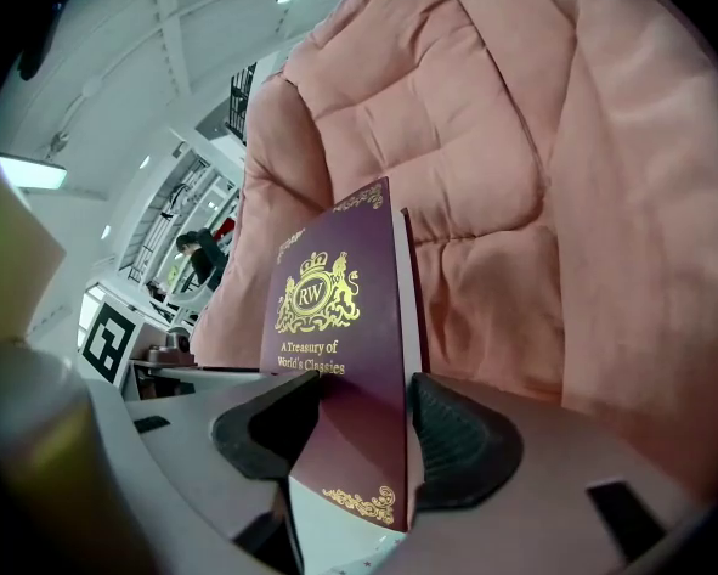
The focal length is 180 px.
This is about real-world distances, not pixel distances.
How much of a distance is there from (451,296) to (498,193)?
14.6 centimetres

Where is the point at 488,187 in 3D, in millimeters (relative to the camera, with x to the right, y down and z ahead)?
(159, -123, 178)

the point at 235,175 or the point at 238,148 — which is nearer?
the point at 235,175

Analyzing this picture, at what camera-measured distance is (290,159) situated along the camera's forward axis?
314 mm

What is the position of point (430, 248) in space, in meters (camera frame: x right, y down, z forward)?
(0.117, -0.064, 0.283)

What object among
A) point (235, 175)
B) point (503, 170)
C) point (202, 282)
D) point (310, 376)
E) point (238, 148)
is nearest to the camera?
point (310, 376)

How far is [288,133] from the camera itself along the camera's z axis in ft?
0.977

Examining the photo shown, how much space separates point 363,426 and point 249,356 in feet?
0.856

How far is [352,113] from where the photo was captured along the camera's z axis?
258mm

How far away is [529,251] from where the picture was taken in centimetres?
15.2

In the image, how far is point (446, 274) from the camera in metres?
0.249

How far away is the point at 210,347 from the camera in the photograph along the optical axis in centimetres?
24.5

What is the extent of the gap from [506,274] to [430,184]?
166 mm

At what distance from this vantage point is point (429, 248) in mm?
285

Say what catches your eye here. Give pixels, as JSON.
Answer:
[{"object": "book", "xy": [345, 375]}]

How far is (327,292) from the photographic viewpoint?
0.107 meters

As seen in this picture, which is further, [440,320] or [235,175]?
[235,175]

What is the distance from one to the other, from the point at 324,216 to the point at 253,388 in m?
0.107
